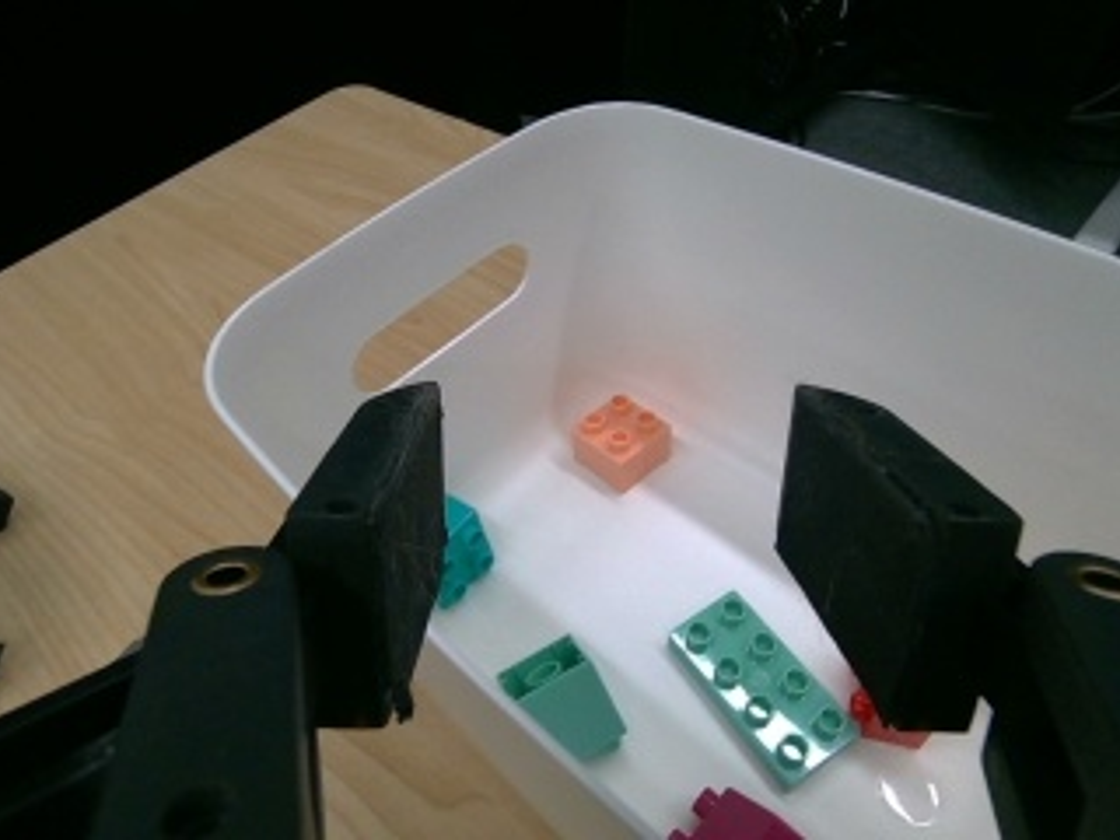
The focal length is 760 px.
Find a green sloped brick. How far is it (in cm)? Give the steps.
Location: (565, 691)
Edge pixels: (533, 652), (596, 757)
Size in the image = sqrt((596 - 533)**2 + (757 - 652)**2) = 122 px
Physical size ~ 4.1 cm
Distance from the camera = focal length * physical size / size in the image = 760 * 4.1 / 122 = 25.5 cm
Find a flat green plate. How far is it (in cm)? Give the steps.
Location: (761, 684)
Edge pixels: (726, 714), (797, 657)
Size in the image = sqrt((797 - 726)**2 + (714 - 657)**2) = 91 px
Physical size ~ 3.3 cm
Distance from the camera = focal length * physical size / size in the image = 760 * 3.3 / 91 = 27.6 cm
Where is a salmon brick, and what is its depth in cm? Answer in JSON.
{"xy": [621, 432], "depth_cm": 32.2}
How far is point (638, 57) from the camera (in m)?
1.424
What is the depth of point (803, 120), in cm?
170.2
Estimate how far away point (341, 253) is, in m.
0.228
